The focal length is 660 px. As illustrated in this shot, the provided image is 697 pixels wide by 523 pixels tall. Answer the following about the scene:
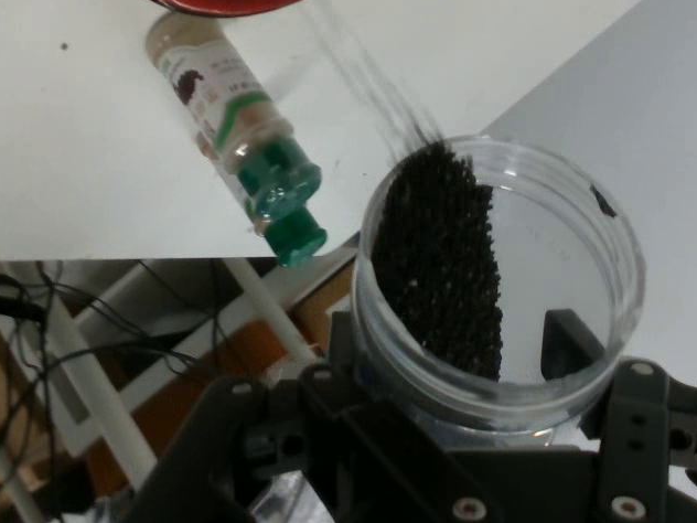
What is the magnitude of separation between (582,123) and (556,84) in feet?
0.202

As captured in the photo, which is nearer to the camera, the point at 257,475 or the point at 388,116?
the point at 257,475

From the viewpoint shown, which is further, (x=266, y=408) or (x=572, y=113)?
(x=572, y=113)

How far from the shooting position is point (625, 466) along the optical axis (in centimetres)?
10.5

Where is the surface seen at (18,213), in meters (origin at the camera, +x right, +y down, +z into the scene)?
(-0.185, -0.027, 0.378)

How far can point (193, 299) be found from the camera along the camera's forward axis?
1.658 meters

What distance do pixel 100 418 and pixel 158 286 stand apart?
0.702 meters

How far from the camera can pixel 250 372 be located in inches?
52.31

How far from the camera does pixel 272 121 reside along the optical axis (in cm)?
30.9

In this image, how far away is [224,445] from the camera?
0.117 meters

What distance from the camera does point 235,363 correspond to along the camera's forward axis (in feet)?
4.361

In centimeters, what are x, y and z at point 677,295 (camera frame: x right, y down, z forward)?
(43.2, 4.4, 88.4)

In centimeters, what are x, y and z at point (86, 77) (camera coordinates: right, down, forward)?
(-12.3, -8.7, 31.8)

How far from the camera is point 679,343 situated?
0.898 meters

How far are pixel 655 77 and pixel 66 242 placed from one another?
714 millimetres

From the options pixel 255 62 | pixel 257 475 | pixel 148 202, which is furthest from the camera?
pixel 148 202

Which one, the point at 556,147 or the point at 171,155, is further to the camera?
the point at 556,147

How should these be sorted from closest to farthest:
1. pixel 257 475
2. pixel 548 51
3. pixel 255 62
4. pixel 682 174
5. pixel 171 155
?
pixel 257 475 < pixel 255 62 < pixel 171 155 < pixel 548 51 < pixel 682 174

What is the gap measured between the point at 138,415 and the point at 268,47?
115.8 centimetres

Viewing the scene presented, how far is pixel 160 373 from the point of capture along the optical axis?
135.8 centimetres

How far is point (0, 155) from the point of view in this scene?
0.328 m

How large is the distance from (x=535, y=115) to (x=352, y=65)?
1.660ft

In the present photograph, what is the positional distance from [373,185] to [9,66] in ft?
1.620
